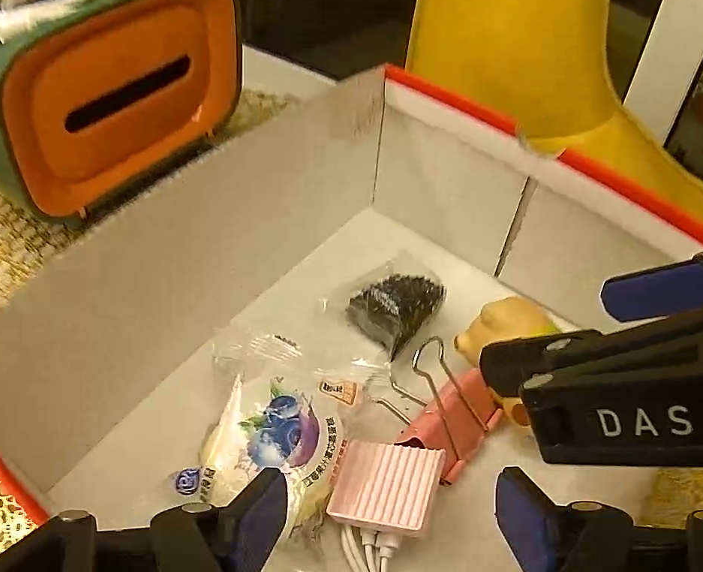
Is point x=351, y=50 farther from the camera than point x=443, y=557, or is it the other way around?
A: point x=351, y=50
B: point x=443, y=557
A
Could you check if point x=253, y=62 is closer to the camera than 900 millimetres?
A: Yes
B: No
B
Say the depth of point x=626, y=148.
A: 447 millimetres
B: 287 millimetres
A
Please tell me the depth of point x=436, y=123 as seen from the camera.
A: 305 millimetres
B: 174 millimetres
A
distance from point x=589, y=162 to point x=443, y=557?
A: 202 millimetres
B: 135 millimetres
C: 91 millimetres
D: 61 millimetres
A
